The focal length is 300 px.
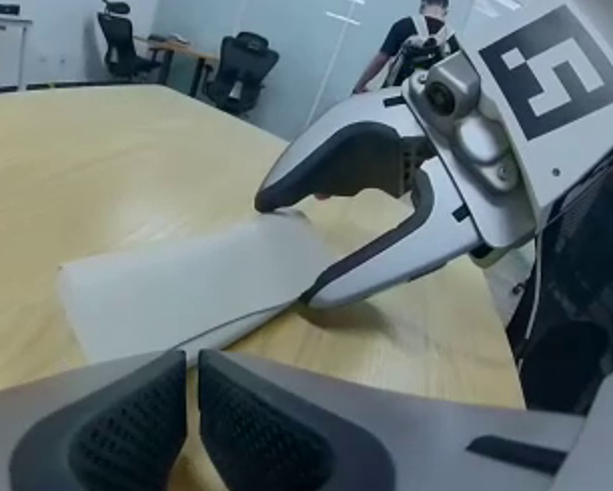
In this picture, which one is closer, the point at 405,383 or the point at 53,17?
the point at 405,383

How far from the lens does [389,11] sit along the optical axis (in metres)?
2.983

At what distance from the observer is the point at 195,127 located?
0.398m

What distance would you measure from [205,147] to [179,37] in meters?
3.225

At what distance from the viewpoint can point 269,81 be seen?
3427 millimetres

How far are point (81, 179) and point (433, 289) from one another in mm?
352

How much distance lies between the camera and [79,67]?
8.031 ft

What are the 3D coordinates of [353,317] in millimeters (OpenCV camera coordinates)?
(35, 52, 231)

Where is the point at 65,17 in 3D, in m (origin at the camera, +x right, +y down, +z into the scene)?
(-2.318, -2.395, 1.901)

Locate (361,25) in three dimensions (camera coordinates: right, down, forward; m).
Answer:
(0.789, -2.436, 3.071)

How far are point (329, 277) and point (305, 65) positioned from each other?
3.806 metres

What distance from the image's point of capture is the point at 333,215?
360 mm

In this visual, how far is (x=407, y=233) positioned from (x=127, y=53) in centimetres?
390.6

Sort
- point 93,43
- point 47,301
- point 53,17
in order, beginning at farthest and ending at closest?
point 93,43, point 53,17, point 47,301

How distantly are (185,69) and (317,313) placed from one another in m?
4.137

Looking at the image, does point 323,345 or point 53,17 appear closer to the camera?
point 323,345

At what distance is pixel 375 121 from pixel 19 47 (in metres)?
3.459

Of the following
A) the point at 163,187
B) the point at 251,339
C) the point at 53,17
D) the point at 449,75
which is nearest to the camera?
the point at 449,75

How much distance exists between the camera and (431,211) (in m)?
0.155

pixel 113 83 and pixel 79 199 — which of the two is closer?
pixel 79 199

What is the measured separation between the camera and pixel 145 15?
290.3cm

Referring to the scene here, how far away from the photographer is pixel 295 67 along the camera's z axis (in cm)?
333.0

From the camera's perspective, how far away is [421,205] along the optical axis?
6.28 inches
